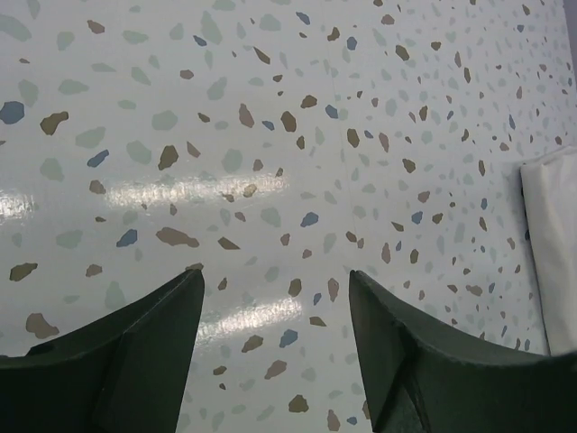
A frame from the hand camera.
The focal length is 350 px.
Query: In terms of distance from the camera, by what margin does the spot at pixel (x=241, y=42) exceed the spot at pixel (x=1, y=146)? Answer in m. Round it. Tell me briefly.
Result: It's 0.08 m deeper.
Query: Order the spot at pixel (x=224, y=161) and the spot at pixel (x=418, y=320) by distance to the camera: which is closest? Tell me briefly.
Result: The spot at pixel (x=418, y=320) is in front.
Query: Kindly provide the distance between the spot at pixel (x=1, y=146) and the spot at pixel (x=137, y=259). Answer in m. Round it. Tell me briefly.
Result: Around 0.11 m, point to point.
Query: The spot at pixel (x=438, y=393) closer than the spot at pixel (x=137, y=259)? Answer yes or no.
Result: Yes
Query: What distance is the spot at pixel (x=151, y=280) from the camera at? Answer in m. Round it. Tell me briefly.
Result: It's roughly 0.25 m from the lens.
Query: Checking: how far is the spot at pixel (x=151, y=280) from the spot at pixel (x=418, y=320)? Answer in m. Round it. Tell me briefly.
Result: About 0.21 m apart.
